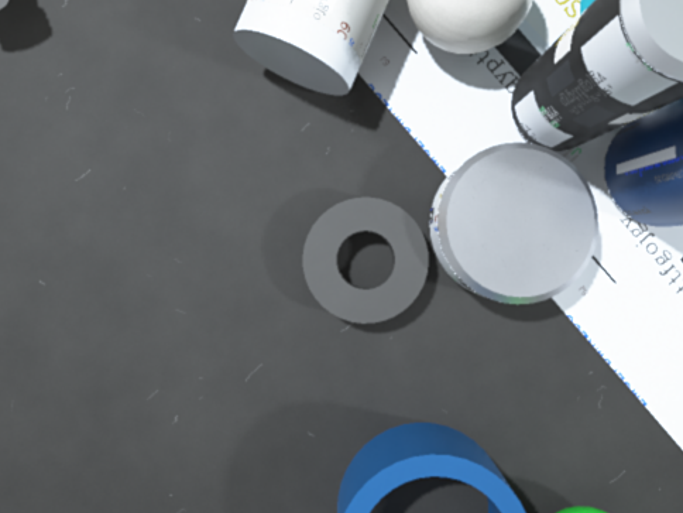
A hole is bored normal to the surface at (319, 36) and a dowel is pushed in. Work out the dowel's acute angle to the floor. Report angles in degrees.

65°

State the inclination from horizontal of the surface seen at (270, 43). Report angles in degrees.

90°

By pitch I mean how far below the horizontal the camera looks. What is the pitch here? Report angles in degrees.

89°

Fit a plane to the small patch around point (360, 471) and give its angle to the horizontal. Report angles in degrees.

90°

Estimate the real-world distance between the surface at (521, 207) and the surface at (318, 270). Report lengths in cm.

11 cm

